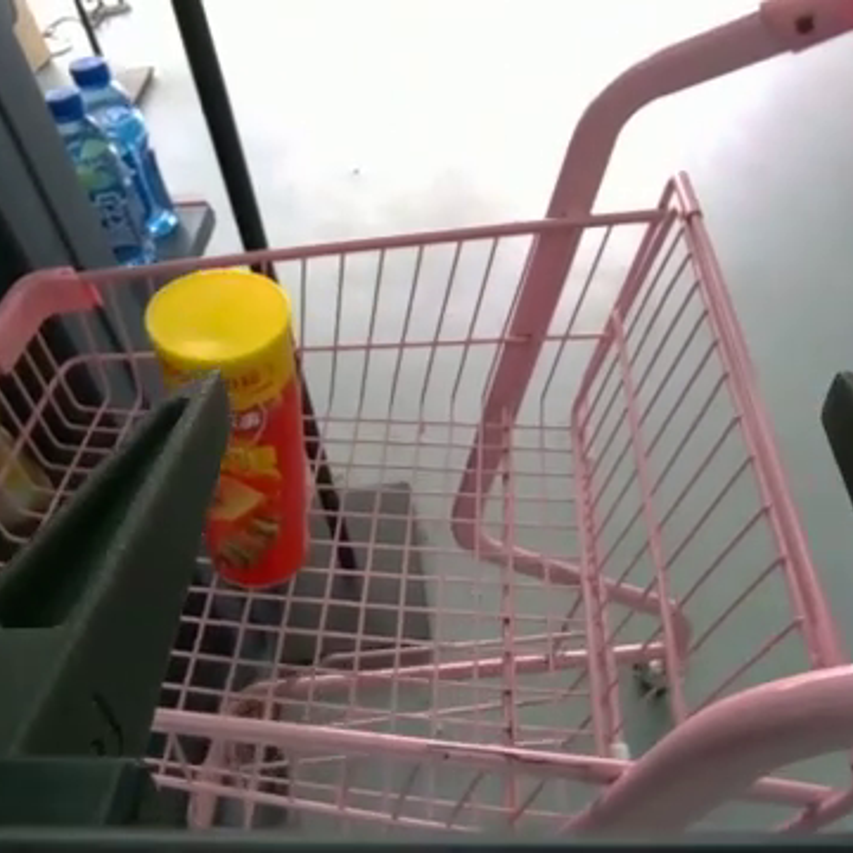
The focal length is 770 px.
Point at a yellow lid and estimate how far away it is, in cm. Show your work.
Pixel: (216, 316)
Edges: (145, 324), (290, 315)
Span in pixels = √((290 − 145)² + (324 − 315)²) = 145 px
Physical span ≈ 6.6 cm
Distance from the camera = focal length × physical span ÷ span in pixels = 770 × 6.6 ÷ 145 = 35.0 cm
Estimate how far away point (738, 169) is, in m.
1.912
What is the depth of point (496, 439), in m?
0.654
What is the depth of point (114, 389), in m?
0.593
